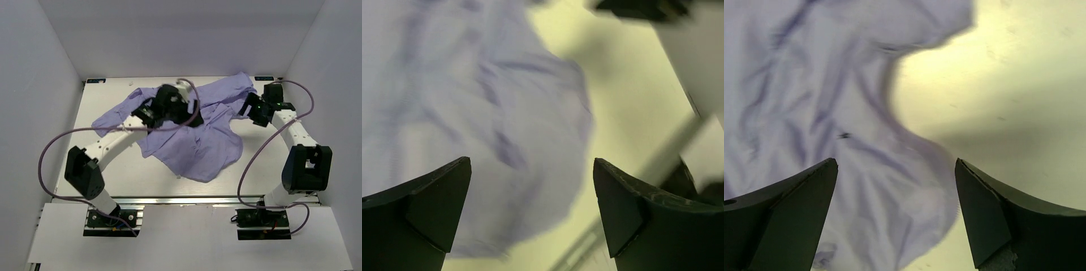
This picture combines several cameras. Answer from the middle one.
At what distance from the camera does the jacket @ (x=447, y=113) appear (cm)?

32.7

What's the z-distance of pixel (x=476, y=170) from the camera (cm)?

34.1

Which of pixel (x=371, y=235) or pixel (x=372, y=190) is the shorter distance from the camera?

pixel (x=371, y=235)

Report the depth value at pixel (x=396, y=67). Answer in cm.

30.3

Along the viewing direction, how far away is pixel (x=517, y=255) (cm)?

36.3

